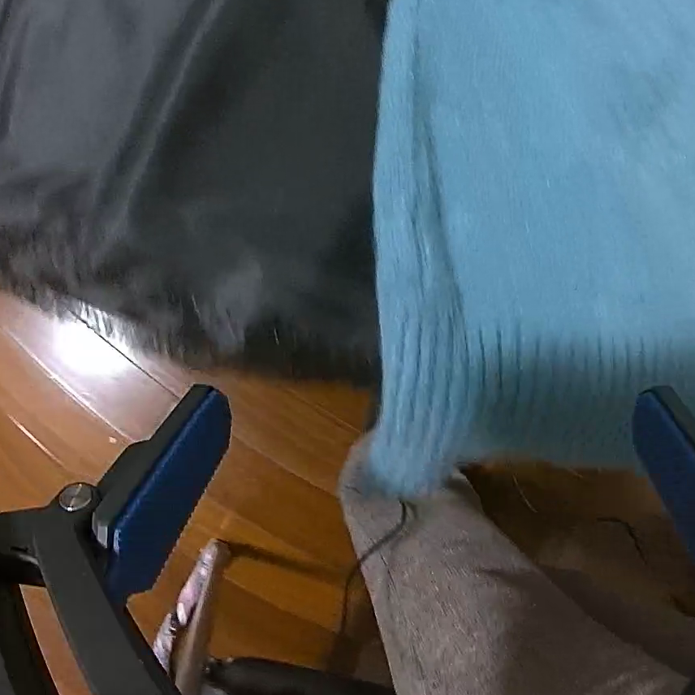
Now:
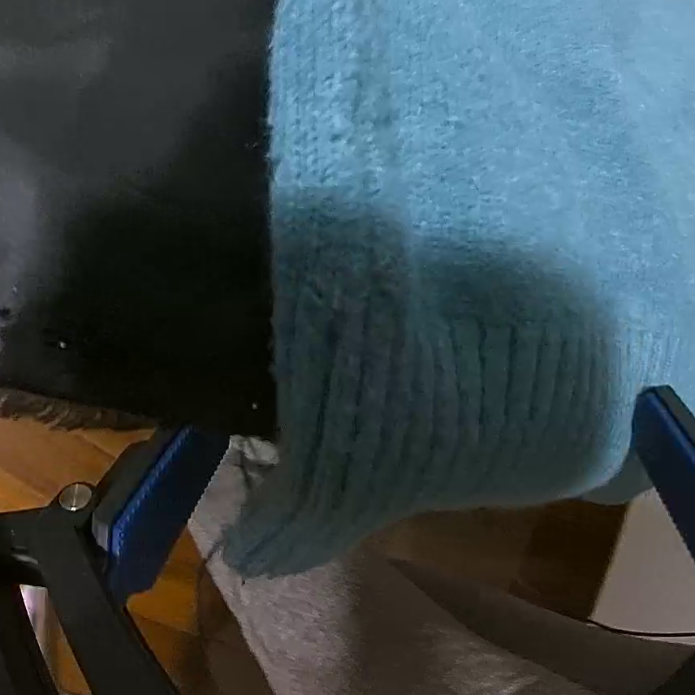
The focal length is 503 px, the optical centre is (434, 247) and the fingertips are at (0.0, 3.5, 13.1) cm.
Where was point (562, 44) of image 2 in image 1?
[575, 136]
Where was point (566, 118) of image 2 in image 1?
[574, 194]
